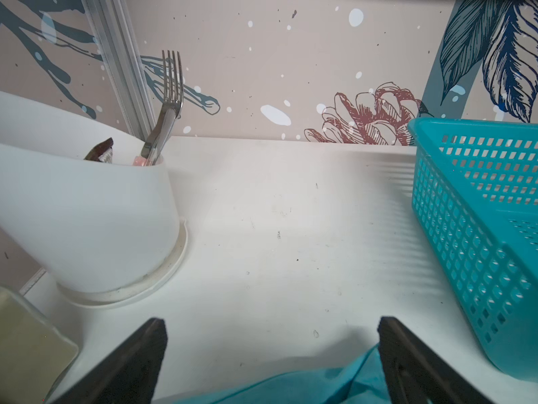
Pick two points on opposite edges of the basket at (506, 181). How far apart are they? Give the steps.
Real span ≈ 24.4 cm
Edge pixels: (504, 123), (504, 372)
Apparent span = 372 - 123 = 249 px
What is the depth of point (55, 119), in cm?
19.2
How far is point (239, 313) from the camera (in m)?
0.20
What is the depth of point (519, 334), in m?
0.14
